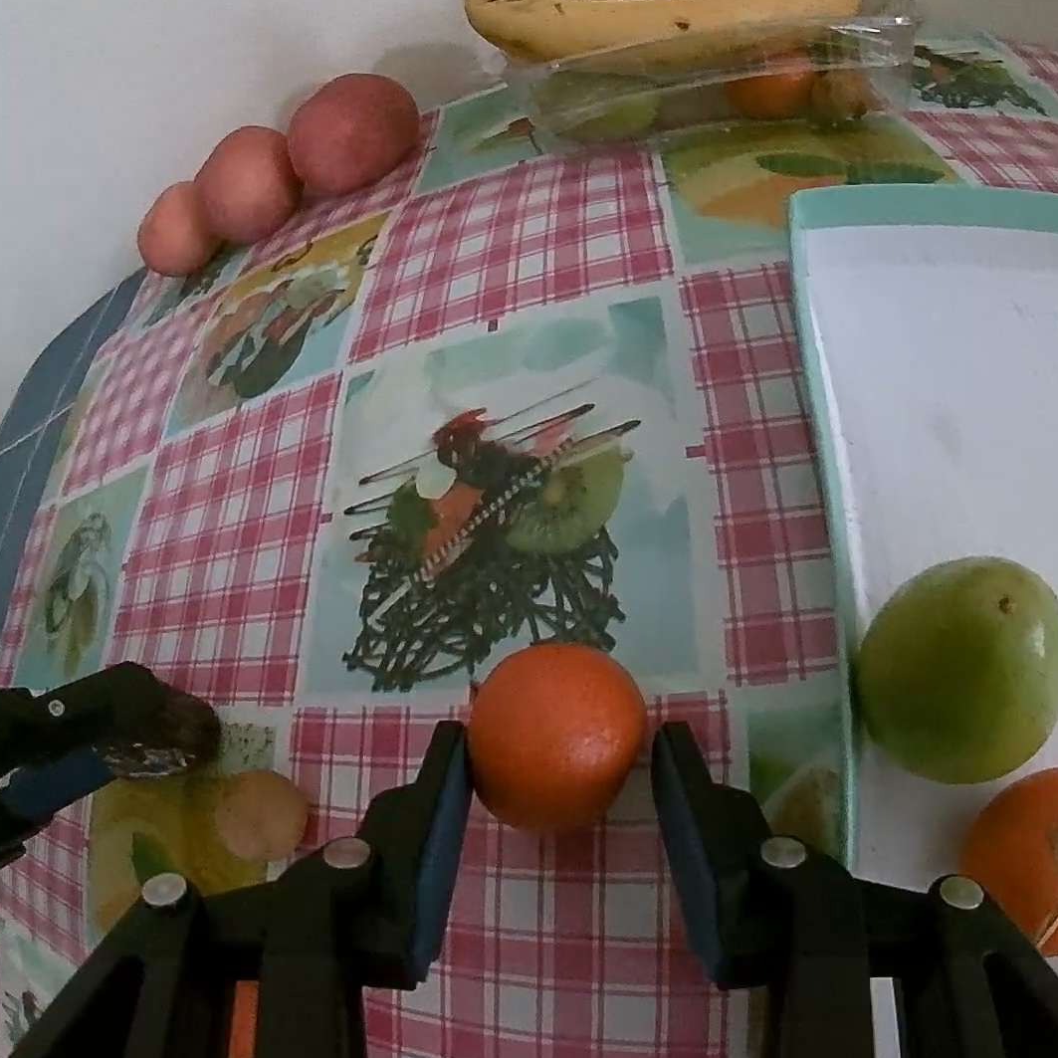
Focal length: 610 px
The orange fruit @ (x=556, y=727) measures 32 mm across.
